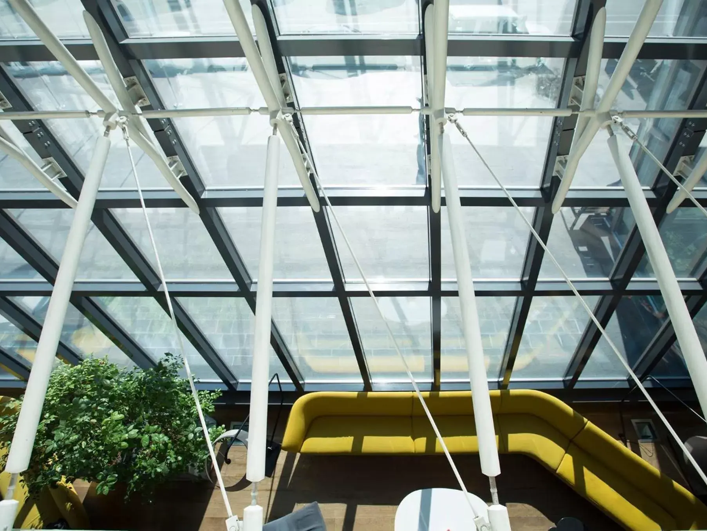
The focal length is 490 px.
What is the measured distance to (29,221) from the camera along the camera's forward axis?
15.2ft

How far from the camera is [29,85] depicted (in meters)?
3.51

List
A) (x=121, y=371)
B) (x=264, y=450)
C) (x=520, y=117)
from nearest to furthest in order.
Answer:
(x=264, y=450) → (x=520, y=117) → (x=121, y=371)

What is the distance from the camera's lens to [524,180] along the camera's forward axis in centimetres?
411

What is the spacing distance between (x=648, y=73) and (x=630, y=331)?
3.49m

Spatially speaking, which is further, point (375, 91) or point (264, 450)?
point (375, 91)

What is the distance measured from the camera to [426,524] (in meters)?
4.70

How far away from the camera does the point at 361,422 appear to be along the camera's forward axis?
6.05m

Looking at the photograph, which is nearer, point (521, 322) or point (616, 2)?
point (616, 2)

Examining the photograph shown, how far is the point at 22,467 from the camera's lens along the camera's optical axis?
82.8 inches

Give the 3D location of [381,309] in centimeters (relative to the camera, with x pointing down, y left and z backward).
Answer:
(50, -32, -555)

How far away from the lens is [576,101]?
3.31 metres

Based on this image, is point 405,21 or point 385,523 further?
point 385,523

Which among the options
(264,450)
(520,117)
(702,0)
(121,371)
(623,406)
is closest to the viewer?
(264,450)

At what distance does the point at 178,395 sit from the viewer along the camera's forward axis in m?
4.92

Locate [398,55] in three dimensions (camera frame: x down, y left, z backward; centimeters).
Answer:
(-140, -30, -324)

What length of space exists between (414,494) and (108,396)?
320 centimetres

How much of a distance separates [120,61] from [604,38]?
311 centimetres

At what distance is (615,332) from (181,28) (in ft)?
18.2

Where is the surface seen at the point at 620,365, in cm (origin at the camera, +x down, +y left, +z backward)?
(132, -352, -642)

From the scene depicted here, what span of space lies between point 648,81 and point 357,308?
348 cm

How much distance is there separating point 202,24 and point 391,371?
194 inches

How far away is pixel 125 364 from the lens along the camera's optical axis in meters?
6.76
